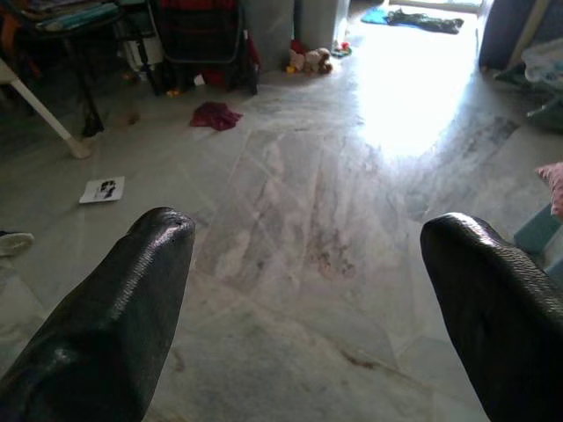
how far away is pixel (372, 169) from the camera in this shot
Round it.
The camera is 55 inches from pixel (372, 169).
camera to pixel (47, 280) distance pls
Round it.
40 inches or so.
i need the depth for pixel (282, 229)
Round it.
46 inches.
